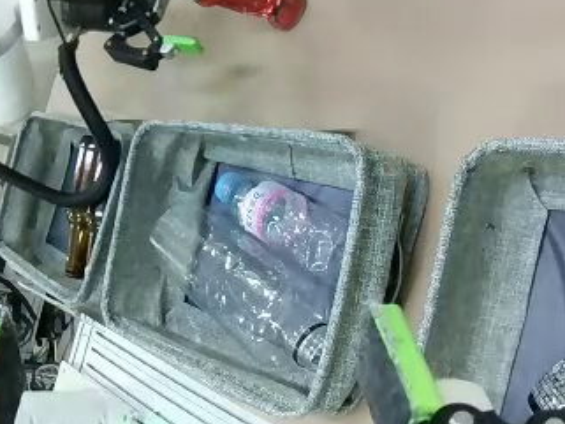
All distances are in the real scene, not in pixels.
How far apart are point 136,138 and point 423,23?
30.7cm

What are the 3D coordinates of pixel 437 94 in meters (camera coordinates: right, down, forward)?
(0.137, -0.100, 0.544)

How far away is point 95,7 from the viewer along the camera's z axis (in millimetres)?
634

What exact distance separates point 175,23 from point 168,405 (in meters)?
0.55

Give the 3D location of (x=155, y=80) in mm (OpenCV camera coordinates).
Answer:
(-168, -177, 831)

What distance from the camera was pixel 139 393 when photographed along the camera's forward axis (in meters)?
0.95

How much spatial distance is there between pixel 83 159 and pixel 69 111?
186 mm

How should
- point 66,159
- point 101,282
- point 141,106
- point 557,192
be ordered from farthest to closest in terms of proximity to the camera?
point 66,159
point 141,106
point 101,282
point 557,192

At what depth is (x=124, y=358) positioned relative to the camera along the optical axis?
1.00m

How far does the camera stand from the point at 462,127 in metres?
0.52

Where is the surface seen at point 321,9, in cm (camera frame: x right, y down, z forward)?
(4.5, -21.2, 65.3)

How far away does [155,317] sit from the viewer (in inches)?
27.06

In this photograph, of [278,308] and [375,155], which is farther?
[278,308]

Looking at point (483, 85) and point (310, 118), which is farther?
point (310, 118)

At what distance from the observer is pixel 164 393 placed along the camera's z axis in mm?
915

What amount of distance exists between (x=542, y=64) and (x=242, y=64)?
357mm

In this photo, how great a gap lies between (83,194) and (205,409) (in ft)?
1.11

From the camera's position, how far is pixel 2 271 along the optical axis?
7.885ft

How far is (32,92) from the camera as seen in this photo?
69.2 cm

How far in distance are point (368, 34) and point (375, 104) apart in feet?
0.25

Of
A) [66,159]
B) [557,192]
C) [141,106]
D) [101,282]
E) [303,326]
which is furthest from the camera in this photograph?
[66,159]

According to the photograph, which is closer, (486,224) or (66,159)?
(486,224)

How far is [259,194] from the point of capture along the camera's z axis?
2.035 feet
